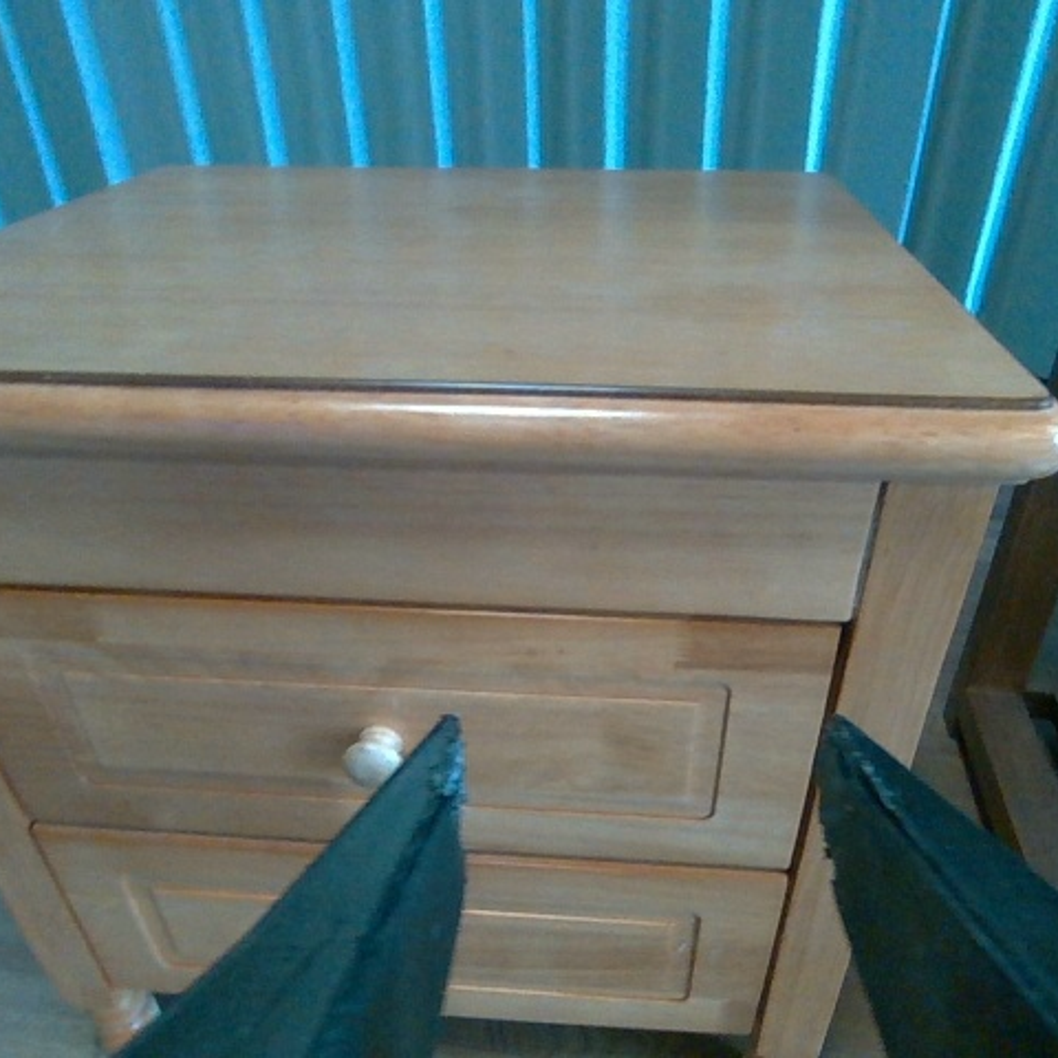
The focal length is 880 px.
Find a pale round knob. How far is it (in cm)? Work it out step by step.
Position in the image: (369, 761)
Endpoints: (354, 781), (394, 731)
Span in pixels = √((394 - 354)² + (781 - 731)²) = 64 px
Physical span ≈ 2.6 cm
Depth = focal length · physical span / span in pixels = 880 · 2.6 / 64 = 35.8 cm
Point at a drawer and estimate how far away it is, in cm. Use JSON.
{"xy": [629, 737], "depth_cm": 36.3}
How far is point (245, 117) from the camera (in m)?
1.505
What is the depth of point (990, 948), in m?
0.064
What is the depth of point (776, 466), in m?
0.278
